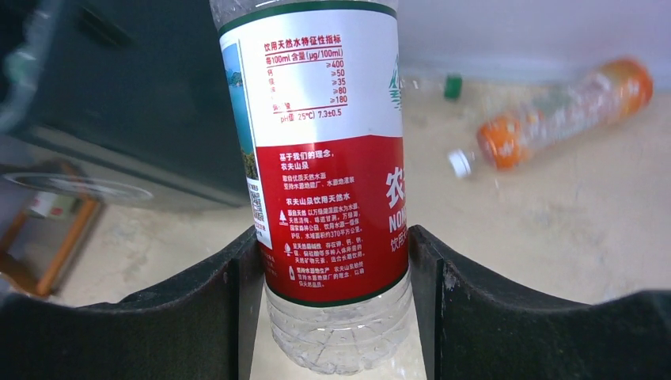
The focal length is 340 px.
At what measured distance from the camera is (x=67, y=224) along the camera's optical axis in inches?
24.59

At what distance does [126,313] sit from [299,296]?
6.5 centimetres

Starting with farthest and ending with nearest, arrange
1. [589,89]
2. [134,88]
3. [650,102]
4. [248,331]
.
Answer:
[650,102] → [589,89] → [134,88] → [248,331]

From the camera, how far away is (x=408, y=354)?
41.3 centimetres

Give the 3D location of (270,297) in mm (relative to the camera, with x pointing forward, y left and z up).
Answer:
(124, 26, -37)

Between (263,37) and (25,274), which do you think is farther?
(25,274)

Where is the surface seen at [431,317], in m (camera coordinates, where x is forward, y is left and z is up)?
(0.110, -0.029, -0.039)

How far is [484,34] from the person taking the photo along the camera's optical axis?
16.94 inches

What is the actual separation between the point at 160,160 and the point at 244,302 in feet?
0.829

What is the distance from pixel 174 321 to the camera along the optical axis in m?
0.064

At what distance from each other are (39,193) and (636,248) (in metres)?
0.898

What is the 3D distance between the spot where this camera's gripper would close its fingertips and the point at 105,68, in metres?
0.221

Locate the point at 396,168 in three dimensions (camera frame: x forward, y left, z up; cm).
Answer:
(11.2, -1.8, 0.9)

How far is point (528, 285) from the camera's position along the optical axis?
1.292 ft

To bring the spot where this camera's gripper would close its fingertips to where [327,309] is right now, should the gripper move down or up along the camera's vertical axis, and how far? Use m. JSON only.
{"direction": "down", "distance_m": 0.021}

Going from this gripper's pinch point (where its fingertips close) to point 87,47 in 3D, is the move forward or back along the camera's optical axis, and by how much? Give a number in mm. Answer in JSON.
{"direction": "forward", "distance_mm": 80}

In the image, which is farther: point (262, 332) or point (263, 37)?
point (262, 332)

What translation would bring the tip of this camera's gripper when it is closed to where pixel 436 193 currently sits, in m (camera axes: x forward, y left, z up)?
(0.302, -0.126, 0.017)

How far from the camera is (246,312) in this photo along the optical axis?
0.110 m

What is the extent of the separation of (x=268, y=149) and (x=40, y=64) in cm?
20.0

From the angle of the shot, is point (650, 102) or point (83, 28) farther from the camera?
point (650, 102)

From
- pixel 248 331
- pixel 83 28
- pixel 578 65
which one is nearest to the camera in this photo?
pixel 248 331

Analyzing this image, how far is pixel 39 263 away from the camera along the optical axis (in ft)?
2.070

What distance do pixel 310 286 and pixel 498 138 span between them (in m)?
0.344

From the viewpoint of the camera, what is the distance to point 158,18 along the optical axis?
28.7cm

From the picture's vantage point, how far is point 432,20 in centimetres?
42.6

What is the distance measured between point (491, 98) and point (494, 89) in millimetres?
14
